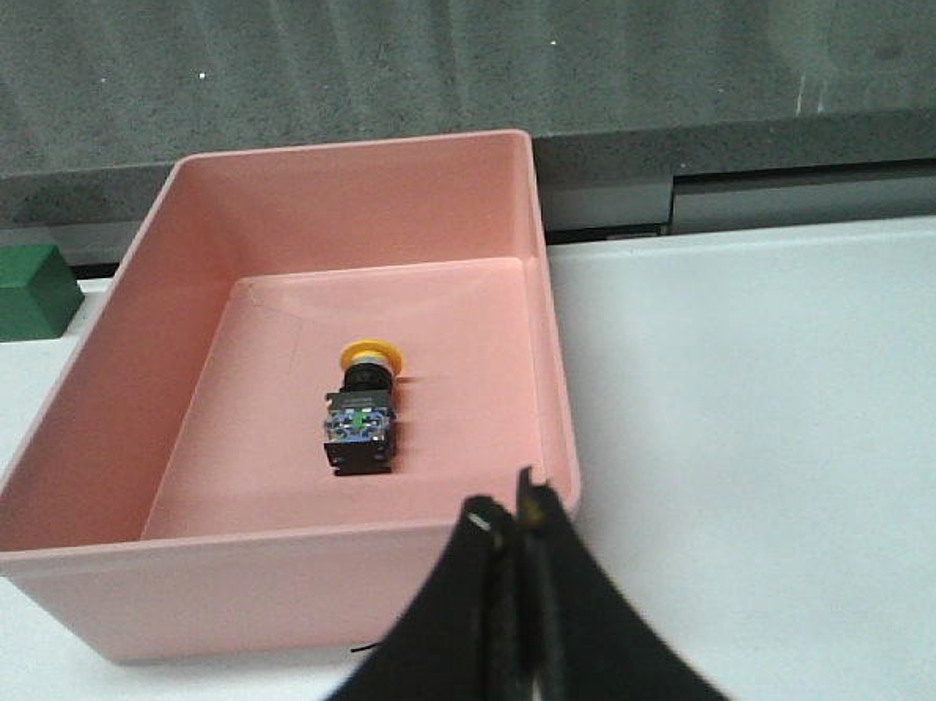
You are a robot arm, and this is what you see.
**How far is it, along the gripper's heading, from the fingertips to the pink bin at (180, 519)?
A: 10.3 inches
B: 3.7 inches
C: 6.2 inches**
A

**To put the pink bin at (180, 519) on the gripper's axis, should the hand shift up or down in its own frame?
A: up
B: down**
B

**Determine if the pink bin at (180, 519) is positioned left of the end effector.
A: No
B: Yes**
B

